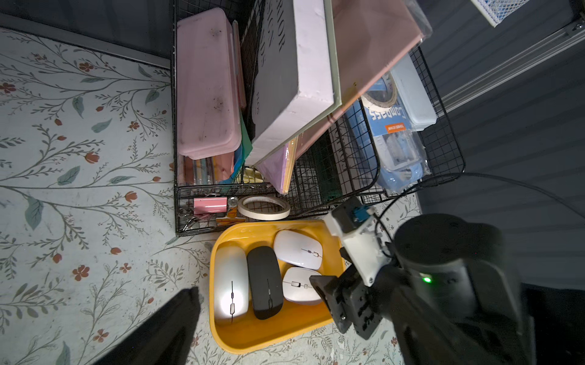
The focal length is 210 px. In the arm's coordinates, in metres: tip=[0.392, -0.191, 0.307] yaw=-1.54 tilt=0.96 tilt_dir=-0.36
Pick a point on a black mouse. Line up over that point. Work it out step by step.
Black mouse: pixel (263, 268)
Where the gripper would land: (212, 280)
Gap right in the picture ≈ 0.088 m
Gap up in the picture ≈ 0.015 m
Picture right, in the arm's axes = (cos(yaw), sin(yaw)) = (cos(-1.54), sin(-1.54)) = (0.031, -1.000)
Picture up, in the arm's axes = (-sin(yaw), cos(yaw)) = (1.000, 0.031)
Move = gap right * picture right + gap up * picture up = 0.088 * (0.031, -1.000) + 0.015 * (1.000, 0.031) = (0.018, -0.088) m
New position = tip + move = (0.392, -0.191) + (0.018, -0.088) = (0.410, -0.279) m
Distance to move = sqrt(0.018^2 + (-0.088)^2) = 0.090 m
Lined up before moving (within 0.02 m)? 0.090 >= 0.02, so no
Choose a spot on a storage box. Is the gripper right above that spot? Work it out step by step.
Storage box: pixel (244, 336)
Where the gripper would land: (212, 280)
Gap right in the picture ≈ 0.061 m
Gap up in the picture ≈ -0.073 m
Picture right, in the arm's axes = (cos(yaw), sin(yaw)) = (cos(-1.54), sin(-1.54)) = (0.031, -1.000)
Picture up, in the arm's axes = (-sin(yaw), cos(yaw)) = (1.000, 0.031)
Move = gap right * picture right + gap up * picture up = 0.061 * (0.031, -1.000) + (-0.073) * (1.000, 0.031) = (-0.071, -0.063) m
New position = tip + move = (0.392, -0.191) + (-0.071, -0.063) = (0.321, -0.254) m
Distance to move = sqrt((-0.071)^2 + (-0.063)^2) = 0.095 m
Lined up (within 0.02 m)? 0.095 >= 0.02, so no
